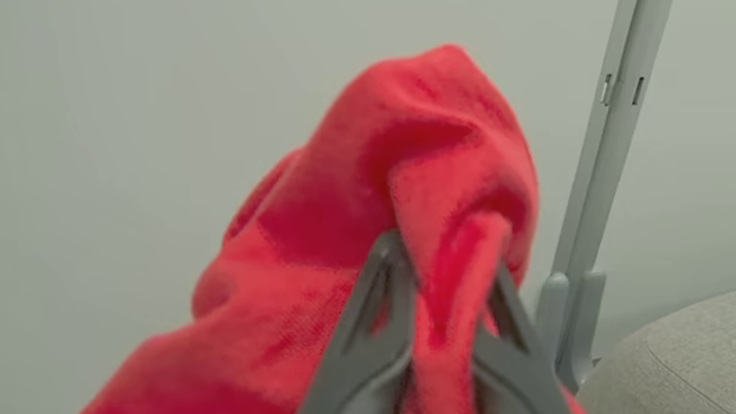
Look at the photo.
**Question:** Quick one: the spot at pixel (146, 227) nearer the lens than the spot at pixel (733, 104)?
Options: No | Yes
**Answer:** Yes

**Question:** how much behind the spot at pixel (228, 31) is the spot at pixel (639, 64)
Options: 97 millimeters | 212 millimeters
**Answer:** 212 millimeters

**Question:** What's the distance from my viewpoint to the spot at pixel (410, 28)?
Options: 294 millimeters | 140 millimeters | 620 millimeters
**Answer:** 620 millimeters

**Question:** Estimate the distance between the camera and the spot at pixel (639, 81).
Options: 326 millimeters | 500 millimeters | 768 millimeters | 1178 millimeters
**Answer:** 768 millimeters

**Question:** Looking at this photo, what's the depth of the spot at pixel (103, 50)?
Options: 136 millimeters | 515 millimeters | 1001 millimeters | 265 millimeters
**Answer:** 515 millimeters

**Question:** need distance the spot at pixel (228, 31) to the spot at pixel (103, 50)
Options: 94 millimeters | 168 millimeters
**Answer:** 94 millimeters

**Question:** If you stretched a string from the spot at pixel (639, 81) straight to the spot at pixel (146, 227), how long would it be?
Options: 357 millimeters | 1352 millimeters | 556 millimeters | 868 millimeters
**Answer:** 556 millimeters

